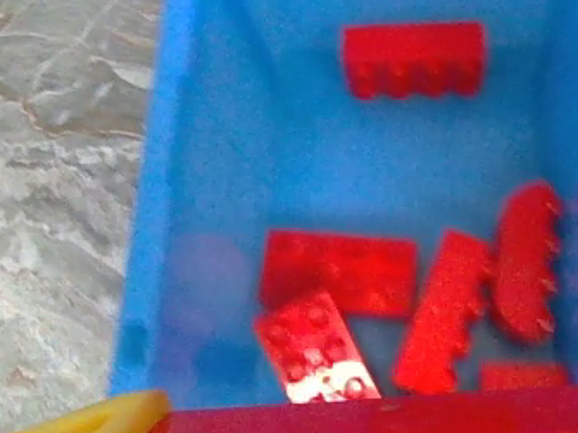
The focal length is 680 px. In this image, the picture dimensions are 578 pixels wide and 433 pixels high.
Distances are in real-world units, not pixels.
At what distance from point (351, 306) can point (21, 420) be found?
15.3 centimetres

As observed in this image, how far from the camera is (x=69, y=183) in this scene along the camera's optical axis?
345mm

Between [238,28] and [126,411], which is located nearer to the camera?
[126,411]

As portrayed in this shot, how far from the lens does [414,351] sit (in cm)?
25.5

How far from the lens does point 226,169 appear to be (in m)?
0.263

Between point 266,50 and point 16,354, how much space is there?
175mm

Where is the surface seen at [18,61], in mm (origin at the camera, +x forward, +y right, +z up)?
(373, -139, 81)

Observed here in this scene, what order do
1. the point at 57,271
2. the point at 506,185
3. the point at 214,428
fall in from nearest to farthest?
1. the point at 214,428
2. the point at 506,185
3. the point at 57,271

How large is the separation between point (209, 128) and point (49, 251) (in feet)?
0.431

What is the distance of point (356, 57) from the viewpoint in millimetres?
293

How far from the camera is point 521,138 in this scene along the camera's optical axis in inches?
11.85

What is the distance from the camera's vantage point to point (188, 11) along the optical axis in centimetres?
22.7

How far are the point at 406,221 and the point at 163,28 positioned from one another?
13.6 cm

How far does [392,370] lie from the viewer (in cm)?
28.2

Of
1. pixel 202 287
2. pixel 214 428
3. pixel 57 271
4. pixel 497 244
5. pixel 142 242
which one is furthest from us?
pixel 57 271

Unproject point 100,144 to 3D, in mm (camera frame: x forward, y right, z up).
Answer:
(348, -91, 36)

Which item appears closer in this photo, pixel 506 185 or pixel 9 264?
pixel 506 185

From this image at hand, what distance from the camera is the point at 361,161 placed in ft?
1.032

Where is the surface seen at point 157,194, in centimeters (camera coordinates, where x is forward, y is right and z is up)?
(21.1, -3.8, 0.7)

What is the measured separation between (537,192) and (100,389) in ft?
0.670

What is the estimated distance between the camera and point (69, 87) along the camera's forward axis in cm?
36.2

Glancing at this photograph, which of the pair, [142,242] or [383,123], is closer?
[142,242]

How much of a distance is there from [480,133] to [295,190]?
9.0 cm
